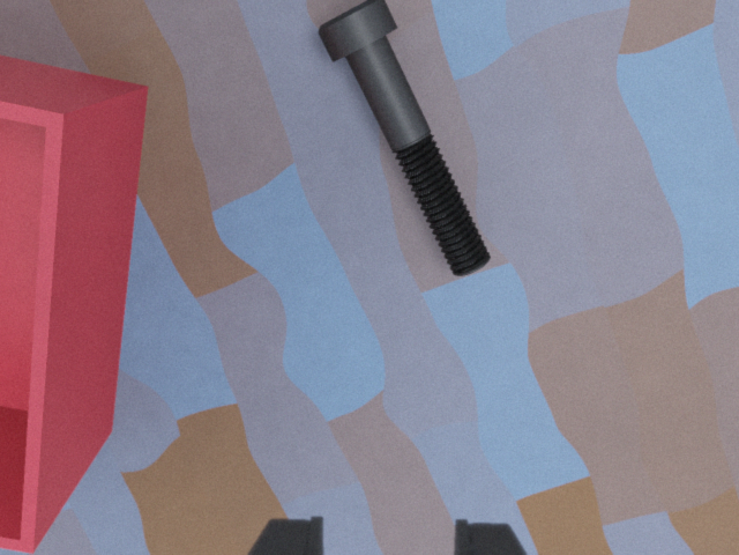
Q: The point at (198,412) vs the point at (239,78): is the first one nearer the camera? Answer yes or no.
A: no
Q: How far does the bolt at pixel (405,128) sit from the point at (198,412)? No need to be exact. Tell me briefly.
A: Best guess: 15 centimetres.
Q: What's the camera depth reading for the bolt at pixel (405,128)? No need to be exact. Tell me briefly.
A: Roughly 26 centimetres.
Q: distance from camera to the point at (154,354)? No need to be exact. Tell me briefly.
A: I'd estimate 31 centimetres.
